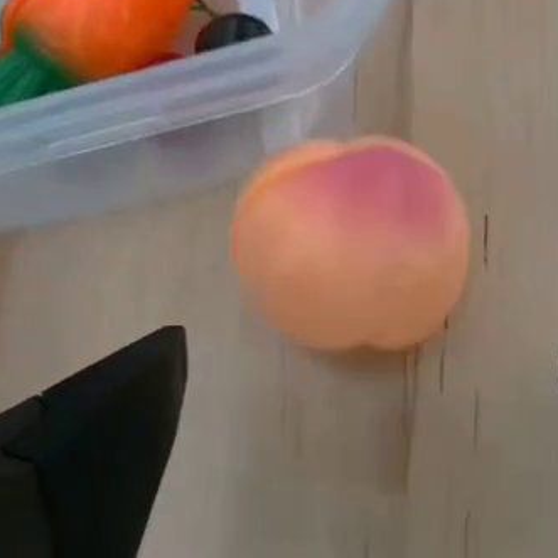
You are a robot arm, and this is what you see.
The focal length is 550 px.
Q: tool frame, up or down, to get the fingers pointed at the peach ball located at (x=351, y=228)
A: Up.
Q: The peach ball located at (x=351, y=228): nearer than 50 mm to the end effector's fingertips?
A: Yes.
